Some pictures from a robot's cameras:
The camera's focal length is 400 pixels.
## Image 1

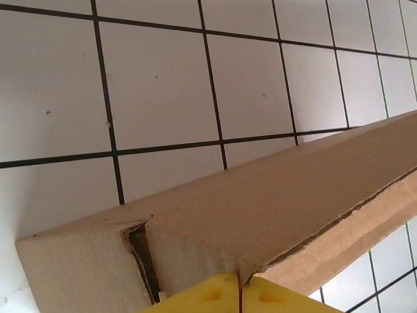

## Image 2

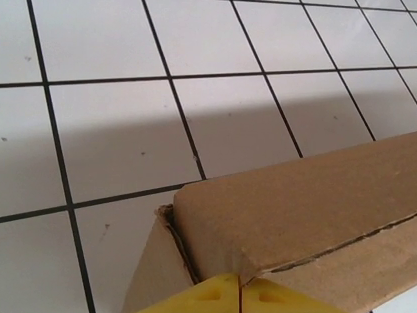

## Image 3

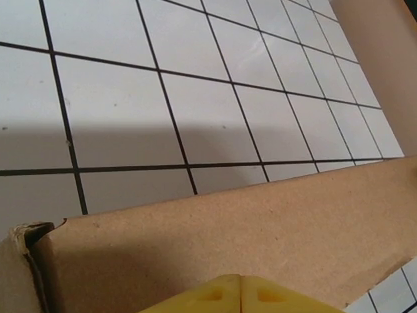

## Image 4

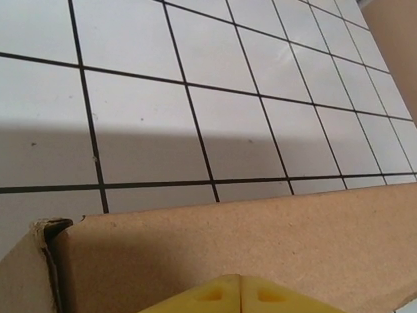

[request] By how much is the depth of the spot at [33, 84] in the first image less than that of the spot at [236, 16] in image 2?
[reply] 15.4 cm
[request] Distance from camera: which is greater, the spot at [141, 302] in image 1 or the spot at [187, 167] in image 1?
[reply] the spot at [187, 167] in image 1
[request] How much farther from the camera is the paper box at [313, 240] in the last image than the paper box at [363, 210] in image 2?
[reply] 2.4 cm
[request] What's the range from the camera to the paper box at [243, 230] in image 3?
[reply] about 12.6 cm
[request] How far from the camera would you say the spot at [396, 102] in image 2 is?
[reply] about 44.3 cm
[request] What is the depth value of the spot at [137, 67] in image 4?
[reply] about 34.9 cm
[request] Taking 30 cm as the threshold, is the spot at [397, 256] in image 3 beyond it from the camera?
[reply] no
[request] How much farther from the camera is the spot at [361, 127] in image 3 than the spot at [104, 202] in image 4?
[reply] 33.8 cm
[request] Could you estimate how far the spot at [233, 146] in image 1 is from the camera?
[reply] about 35.6 cm
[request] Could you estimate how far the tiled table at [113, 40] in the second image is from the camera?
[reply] about 34.3 cm
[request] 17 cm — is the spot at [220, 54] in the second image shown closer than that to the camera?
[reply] no
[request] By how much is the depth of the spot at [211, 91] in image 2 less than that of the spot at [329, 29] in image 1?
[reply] 11.6 cm
